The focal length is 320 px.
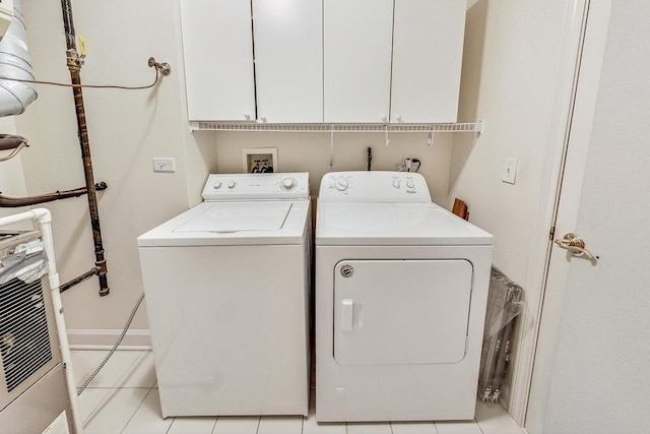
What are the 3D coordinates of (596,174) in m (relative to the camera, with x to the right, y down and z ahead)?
(0.89, -0.14, 1.04)

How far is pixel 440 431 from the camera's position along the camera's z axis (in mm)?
1489

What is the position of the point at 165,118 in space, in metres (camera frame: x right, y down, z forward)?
(-0.90, -0.55, 1.79)

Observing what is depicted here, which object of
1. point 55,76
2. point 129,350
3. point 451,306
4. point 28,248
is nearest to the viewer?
point 28,248

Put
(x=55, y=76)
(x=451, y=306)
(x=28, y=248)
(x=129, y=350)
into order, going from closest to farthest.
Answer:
1. (x=28, y=248)
2. (x=451, y=306)
3. (x=55, y=76)
4. (x=129, y=350)

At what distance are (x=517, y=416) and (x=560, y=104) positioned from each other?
1.41 meters

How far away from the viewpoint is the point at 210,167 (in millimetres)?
2166

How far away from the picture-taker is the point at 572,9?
45.4 inches

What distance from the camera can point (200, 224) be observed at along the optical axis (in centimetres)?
152

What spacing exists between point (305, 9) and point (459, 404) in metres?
2.14

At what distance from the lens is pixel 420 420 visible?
1.53 m

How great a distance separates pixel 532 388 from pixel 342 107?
66.3 inches

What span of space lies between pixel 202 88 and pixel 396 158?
1336 mm

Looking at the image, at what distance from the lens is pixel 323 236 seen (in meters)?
1.32

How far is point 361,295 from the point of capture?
136cm

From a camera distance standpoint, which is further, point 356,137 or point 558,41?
point 356,137

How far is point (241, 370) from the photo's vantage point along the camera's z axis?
1454mm

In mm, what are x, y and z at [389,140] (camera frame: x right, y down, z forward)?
(459, -542, 2262)

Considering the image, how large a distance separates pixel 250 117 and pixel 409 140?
112 cm

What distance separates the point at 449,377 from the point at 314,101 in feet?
5.19

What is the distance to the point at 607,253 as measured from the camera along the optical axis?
995 millimetres

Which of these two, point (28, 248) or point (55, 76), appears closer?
point (28, 248)

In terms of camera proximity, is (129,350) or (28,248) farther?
(129,350)
